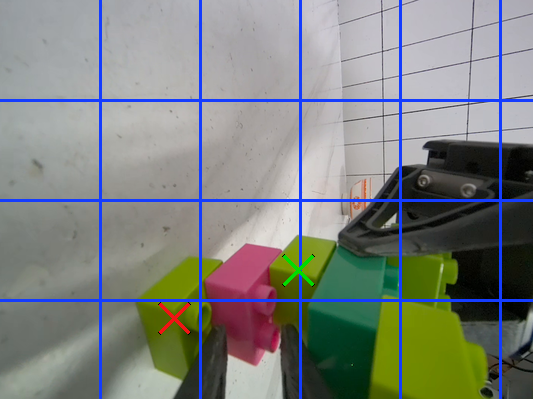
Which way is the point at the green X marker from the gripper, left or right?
Right
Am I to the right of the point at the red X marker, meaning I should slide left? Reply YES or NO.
YES
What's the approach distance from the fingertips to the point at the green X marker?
~12 mm
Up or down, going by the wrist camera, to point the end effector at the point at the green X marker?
Up
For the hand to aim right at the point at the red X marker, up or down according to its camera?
Up
